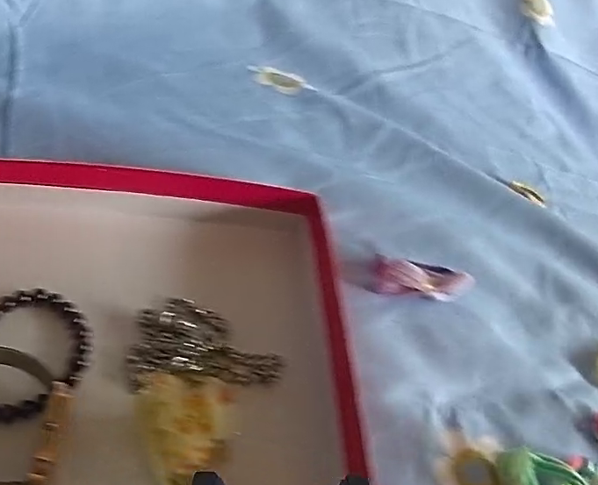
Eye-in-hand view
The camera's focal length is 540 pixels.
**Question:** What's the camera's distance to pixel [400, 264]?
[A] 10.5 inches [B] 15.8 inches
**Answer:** A

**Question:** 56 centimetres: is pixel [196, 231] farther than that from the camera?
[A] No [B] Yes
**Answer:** A

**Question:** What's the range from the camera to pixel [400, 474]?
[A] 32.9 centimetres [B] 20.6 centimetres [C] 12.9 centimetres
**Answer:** B

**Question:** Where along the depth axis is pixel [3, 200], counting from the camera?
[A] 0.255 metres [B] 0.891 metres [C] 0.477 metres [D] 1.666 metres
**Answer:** A

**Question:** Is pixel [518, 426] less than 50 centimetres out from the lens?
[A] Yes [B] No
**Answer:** A

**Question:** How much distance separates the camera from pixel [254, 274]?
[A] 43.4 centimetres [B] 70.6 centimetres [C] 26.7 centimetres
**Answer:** C

